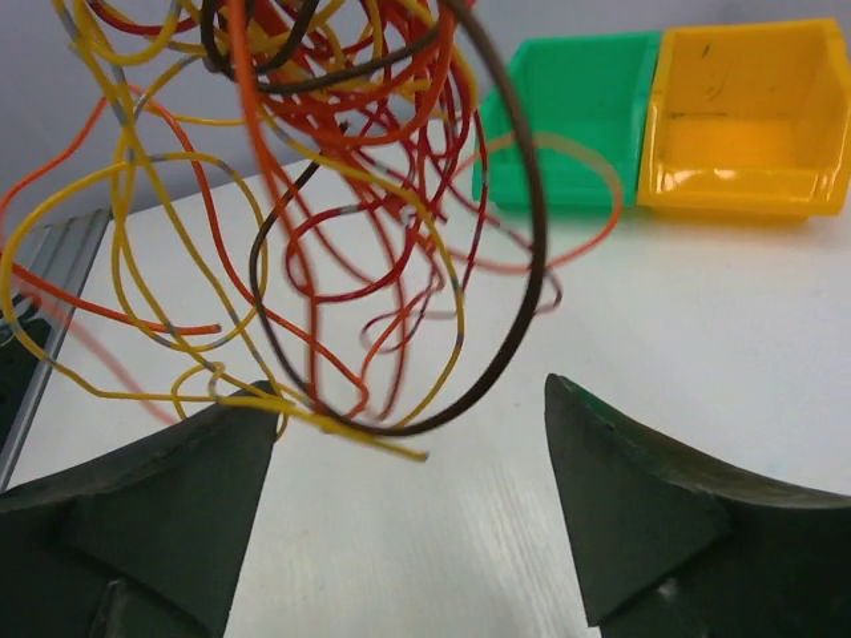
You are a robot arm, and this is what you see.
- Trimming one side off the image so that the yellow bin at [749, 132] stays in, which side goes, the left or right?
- left
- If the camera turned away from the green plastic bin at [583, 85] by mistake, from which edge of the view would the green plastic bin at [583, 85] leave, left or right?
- right
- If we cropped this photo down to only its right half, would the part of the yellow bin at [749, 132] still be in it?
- yes
